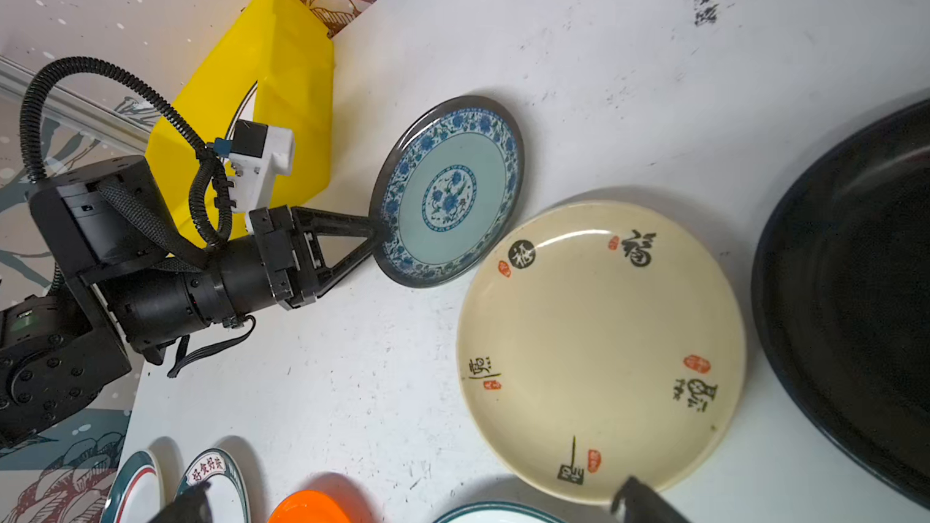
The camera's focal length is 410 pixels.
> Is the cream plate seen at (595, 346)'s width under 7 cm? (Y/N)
N
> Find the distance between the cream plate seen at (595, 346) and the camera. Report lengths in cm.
23.3 cm.
